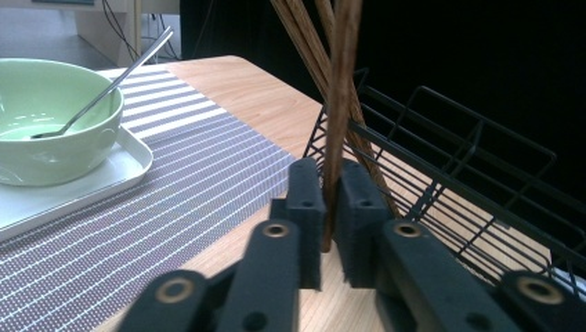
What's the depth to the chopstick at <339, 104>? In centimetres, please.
approximately 8.1 cm
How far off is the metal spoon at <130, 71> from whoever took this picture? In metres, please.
approximately 0.272 m
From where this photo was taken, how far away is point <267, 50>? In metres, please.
approximately 1.369 m
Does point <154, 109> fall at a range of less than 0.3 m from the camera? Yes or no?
no
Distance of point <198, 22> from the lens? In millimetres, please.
approximately 1315 mm
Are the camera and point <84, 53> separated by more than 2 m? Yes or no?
no
